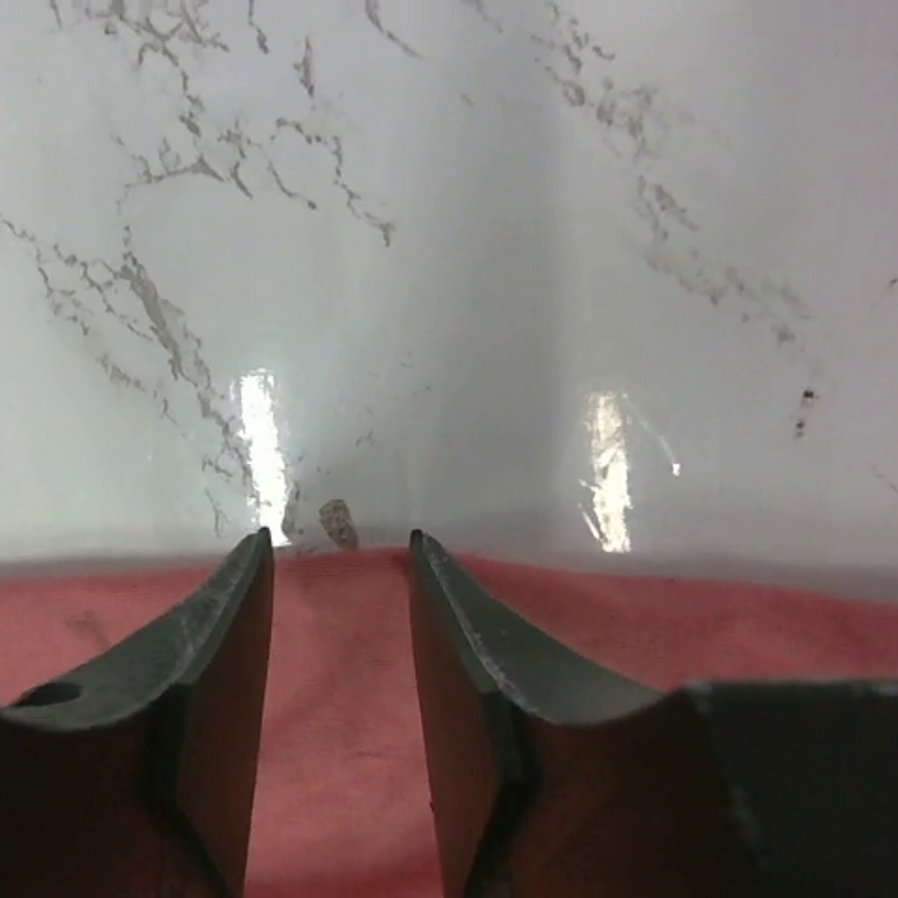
The distance between the lens and the cloth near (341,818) is 17.0 centimeters.
